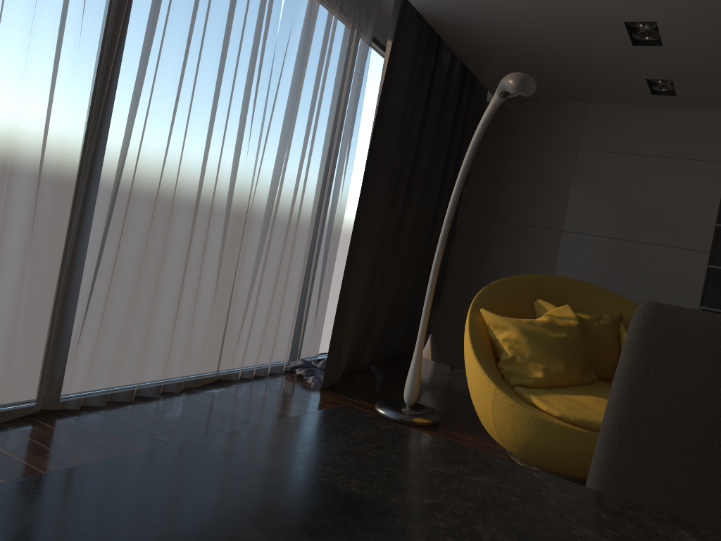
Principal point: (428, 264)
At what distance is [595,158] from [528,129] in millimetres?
694

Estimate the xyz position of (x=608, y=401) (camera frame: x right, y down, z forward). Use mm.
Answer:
(294, 225, 1012)

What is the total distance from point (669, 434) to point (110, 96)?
2.62 m

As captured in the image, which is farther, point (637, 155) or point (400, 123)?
point (637, 155)

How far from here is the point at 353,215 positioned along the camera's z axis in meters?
4.86

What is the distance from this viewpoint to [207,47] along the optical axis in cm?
309

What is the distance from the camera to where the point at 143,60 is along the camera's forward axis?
266 centimetres

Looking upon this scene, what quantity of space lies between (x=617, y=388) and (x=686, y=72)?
3759 millimetres

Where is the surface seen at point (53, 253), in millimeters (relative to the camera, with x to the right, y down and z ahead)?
(-1510, -42, 2496)

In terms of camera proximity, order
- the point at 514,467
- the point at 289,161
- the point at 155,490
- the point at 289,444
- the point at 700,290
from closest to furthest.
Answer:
the point at 155,490, the point at 289,444, the point at 514,467, the point at 289,161, the point at 700,290

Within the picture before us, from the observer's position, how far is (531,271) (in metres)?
5.38

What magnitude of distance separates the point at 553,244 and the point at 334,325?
2191 millimetres

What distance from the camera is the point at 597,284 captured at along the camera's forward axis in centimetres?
508

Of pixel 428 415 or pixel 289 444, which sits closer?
pixel 289 444

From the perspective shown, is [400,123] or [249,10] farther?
[400,123]

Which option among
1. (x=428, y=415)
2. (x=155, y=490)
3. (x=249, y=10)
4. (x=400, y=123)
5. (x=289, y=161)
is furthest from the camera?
(x=400, y=123)

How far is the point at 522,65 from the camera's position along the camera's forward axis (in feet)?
15.2

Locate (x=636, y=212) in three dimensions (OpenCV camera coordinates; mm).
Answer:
(1677, -418, 4986)

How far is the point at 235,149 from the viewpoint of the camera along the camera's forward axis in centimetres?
333

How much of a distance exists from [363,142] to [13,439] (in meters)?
3.14

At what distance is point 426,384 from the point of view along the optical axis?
4.76 meters

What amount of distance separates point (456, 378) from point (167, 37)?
11.2 ft

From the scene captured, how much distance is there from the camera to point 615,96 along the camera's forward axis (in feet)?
16.2
